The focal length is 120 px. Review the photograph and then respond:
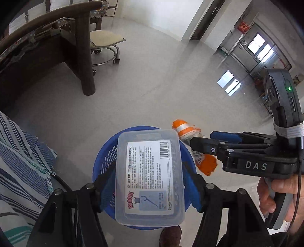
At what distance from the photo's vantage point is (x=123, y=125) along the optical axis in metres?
0.545

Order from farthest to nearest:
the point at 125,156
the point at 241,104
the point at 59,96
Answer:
the point at 241,104 > the point at 59,96 > the point at 125,156

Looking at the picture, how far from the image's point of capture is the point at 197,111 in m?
0.767

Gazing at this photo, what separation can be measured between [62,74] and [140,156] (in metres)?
0.830

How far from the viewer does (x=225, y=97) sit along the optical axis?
41.61 inches

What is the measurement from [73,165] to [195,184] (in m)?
0.488

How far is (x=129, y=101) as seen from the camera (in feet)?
2.047

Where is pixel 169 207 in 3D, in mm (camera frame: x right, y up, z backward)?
(14, -66, -74)

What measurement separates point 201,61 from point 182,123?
155.3 centimetres

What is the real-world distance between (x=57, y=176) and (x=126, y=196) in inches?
18.16

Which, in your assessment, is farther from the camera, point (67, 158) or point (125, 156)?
point (67, 158)

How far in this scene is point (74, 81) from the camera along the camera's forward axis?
56.9cm

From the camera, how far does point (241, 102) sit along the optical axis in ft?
4.016

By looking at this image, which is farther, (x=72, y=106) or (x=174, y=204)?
(x=72, y=106)

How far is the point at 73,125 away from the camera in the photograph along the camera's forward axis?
460mm

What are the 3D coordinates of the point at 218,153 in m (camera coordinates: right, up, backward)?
(0.070, -0.031, -0.107)

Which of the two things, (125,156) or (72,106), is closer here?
(125,156)

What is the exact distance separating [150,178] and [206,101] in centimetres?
91.9

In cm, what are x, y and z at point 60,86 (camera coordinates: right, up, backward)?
(-54.3, 23.1, -52.2)

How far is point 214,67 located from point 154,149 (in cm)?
183.0

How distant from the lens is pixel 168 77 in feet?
2.773

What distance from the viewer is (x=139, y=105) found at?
2.066 feet

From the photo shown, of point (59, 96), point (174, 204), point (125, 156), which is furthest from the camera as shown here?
point (59, 96)
